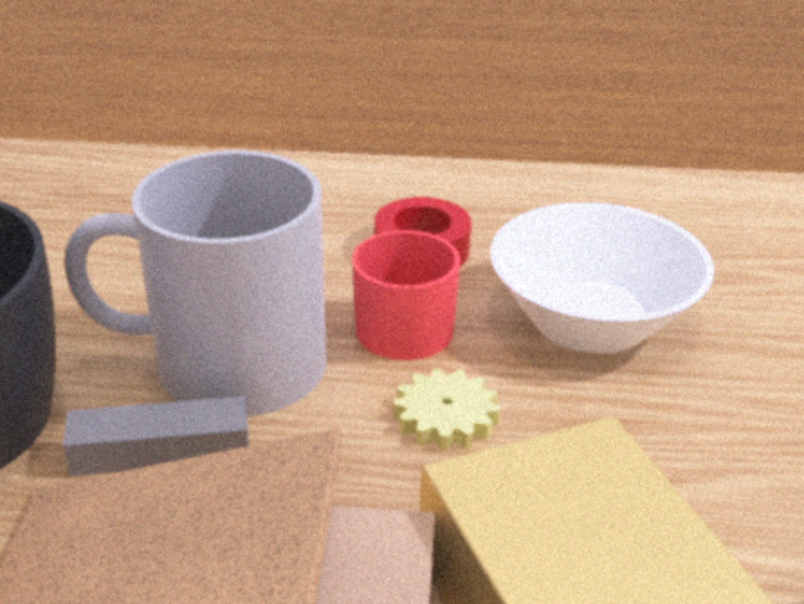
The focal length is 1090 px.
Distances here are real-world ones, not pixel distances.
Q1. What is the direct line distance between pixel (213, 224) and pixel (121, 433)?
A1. 11.8 centimeters.

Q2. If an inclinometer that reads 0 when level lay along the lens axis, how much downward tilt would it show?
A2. 34 degrees.

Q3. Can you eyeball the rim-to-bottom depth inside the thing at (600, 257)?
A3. 3.3 centimeters.

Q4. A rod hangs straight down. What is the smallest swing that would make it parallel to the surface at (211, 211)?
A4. 0 degrees.

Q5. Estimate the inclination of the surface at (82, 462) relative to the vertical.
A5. 0 degrees.

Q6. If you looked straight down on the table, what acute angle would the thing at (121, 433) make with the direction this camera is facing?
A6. 80 degrees.

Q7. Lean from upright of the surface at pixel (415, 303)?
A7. 1 degree.

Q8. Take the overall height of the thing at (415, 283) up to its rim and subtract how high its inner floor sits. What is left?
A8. 3.9 centimeters.

